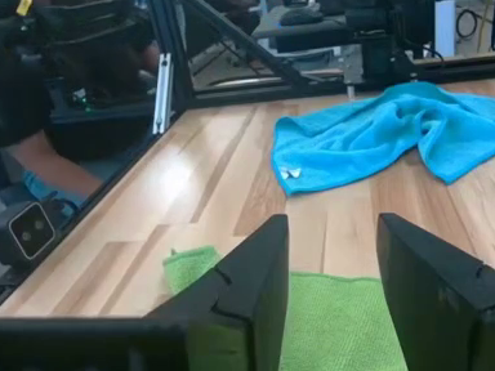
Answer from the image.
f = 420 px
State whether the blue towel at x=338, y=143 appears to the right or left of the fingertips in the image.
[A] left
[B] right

B

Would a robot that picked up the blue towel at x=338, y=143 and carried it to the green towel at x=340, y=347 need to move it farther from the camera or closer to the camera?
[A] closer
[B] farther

A

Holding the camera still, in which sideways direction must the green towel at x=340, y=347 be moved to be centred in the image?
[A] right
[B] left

B

